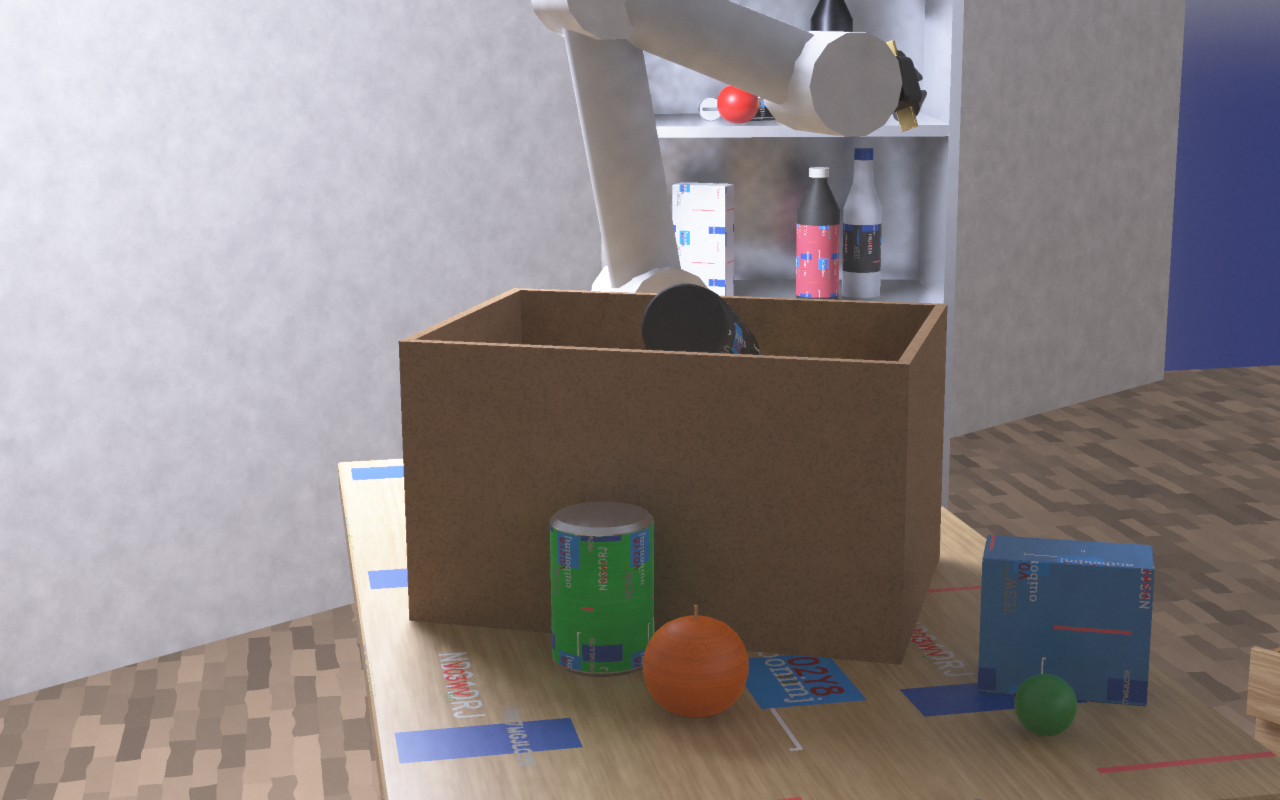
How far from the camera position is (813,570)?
1.270 meters

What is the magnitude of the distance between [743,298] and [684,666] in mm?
444

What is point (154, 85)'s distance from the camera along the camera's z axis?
11.232ft

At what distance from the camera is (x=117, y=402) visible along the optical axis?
3.473m

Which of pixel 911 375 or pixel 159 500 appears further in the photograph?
pixel 159 500

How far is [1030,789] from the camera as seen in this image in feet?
3.495

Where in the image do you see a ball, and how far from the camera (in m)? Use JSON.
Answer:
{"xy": [1045, 704], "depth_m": 1.123}

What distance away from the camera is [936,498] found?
1458mm

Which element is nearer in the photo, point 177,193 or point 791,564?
point 791,564

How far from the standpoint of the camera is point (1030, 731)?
114.0 cm

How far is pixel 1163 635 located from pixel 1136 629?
2660mm

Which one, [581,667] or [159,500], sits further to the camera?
[159,500]

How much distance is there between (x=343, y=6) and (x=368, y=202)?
1.361ft

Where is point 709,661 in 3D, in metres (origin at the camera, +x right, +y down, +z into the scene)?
(0.045, 0.170, 1.146)

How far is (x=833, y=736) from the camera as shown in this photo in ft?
3.755

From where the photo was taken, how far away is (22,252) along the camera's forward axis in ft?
10.806

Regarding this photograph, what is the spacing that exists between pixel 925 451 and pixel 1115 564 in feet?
0.699

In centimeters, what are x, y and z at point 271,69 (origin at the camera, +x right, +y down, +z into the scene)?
(-75.0, -67.3, 359.4)
